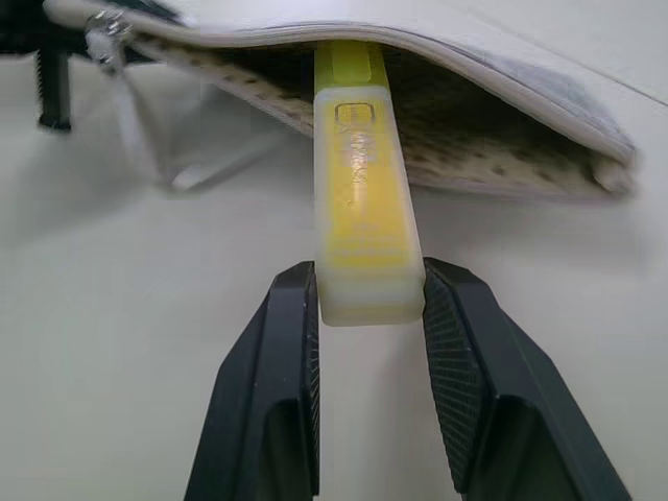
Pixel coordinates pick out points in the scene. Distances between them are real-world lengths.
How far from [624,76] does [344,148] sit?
0.239m

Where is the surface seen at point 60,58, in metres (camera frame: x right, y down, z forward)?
(-0.115, -0.082, 0.174)

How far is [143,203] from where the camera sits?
18.0cm

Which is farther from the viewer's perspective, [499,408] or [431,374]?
[431,374]

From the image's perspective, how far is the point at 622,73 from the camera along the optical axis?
25.0cm

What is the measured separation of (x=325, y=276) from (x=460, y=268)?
0.094 ft

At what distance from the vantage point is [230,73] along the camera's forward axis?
140mm

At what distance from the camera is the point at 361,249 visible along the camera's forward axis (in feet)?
0.295

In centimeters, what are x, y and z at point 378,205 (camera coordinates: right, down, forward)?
(1.2, -1.1, 9.6)

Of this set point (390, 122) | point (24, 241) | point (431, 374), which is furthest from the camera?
point (24, 241)

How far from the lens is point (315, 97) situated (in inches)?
4.81

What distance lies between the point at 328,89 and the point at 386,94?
0.017m

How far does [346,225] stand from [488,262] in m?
0.075

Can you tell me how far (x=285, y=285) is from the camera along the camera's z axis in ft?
0.261

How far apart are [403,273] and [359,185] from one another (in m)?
0.026

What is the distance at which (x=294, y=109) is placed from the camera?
13.5 centimetres

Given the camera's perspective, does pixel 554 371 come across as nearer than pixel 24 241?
Yes

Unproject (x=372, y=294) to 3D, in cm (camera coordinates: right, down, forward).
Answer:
(0.9, 1.0, 8.8)

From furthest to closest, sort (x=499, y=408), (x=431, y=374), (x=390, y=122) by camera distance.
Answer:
(x=390, y=122) > (x=431, y=374) > (x=499, y=408)

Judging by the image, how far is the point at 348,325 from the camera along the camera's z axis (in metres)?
0.093

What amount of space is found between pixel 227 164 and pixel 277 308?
133mm

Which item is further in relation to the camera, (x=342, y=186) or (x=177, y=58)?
(x=177, y=58)

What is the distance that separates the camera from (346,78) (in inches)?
4.82
